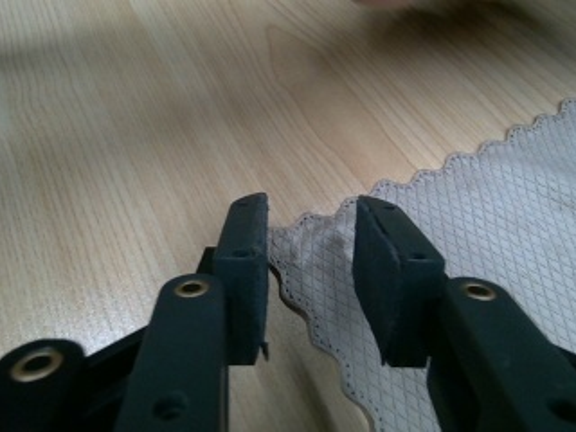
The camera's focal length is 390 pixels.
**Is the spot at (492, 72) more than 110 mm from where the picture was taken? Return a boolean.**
true

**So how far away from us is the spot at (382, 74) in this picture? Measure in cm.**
15.2 cm

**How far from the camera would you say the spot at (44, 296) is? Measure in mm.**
104 mm

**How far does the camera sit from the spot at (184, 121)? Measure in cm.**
13.6 cm

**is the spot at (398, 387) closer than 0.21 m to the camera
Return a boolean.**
true

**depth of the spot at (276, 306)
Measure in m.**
0.106 m

